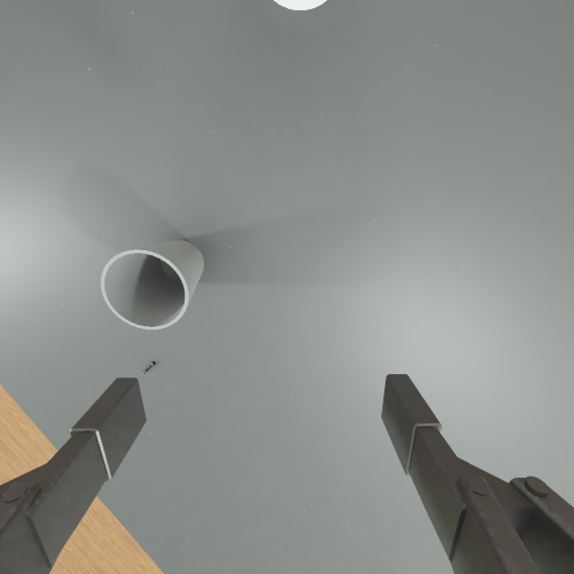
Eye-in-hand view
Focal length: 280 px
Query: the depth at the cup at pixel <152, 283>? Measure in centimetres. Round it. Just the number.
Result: 32
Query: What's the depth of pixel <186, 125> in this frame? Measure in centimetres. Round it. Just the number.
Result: 29
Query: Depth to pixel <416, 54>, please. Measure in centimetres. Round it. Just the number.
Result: 27
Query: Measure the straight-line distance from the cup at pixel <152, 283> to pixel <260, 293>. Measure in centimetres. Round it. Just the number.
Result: 13
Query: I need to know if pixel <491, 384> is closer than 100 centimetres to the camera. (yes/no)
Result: yes
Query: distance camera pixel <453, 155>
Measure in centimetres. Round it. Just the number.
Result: 31
